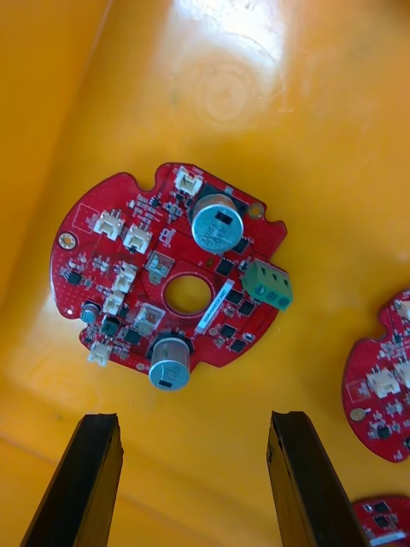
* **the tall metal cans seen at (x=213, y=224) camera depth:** 0.104 m
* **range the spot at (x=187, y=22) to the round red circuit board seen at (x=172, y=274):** 0.086 m
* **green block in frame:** yes
